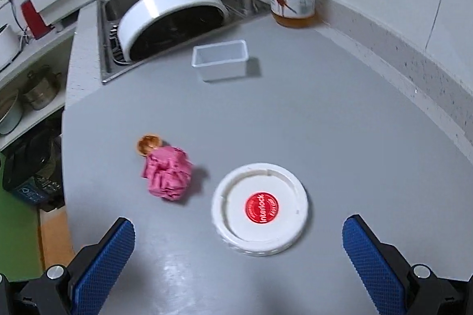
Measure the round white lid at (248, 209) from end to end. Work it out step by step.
Physical size ≈ 9.4 cm
Edge pixels: (211, 209), (308, 209)
Size in the image = 308 − 211 = 97 px
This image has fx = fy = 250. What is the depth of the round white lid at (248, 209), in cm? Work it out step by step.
Distance from the camera = focal length × physical size ÷ size in the image = 250 × 9.4 ÷ 97 = 24.2 cm
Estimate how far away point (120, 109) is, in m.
0.37
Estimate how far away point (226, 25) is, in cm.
46.7
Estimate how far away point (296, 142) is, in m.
0.29
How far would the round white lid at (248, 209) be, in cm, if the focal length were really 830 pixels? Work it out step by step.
Distance from the camera = focal length × physical size ÷ size in the image = 830 × 9.4 ÷ 97 = 80.4 cm
